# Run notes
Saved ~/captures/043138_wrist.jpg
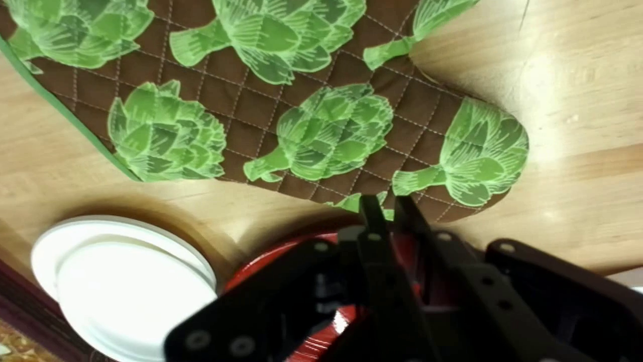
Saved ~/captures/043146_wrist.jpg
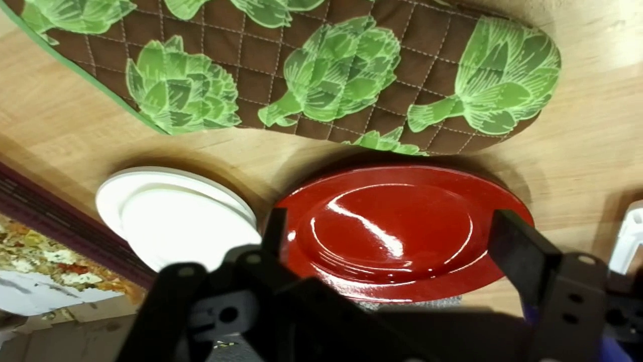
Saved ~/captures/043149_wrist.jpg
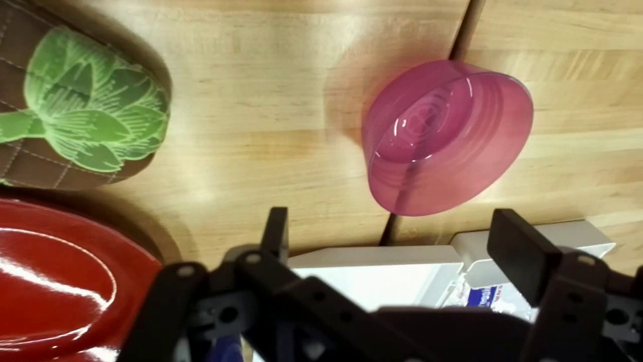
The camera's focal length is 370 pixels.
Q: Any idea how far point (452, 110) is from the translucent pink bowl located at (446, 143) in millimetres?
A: 32
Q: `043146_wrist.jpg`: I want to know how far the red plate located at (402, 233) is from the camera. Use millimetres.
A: 374
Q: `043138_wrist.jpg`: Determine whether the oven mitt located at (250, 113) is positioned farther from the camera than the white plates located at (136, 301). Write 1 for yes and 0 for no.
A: 0
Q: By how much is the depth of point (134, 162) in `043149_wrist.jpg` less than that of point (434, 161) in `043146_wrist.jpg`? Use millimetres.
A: 88
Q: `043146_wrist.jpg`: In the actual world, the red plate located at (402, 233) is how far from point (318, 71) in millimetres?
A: 216
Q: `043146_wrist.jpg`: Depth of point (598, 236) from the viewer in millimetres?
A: 363
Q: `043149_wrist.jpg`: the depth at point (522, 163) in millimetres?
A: 359
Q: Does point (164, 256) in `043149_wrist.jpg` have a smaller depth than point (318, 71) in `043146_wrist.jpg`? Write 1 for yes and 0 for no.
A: 0
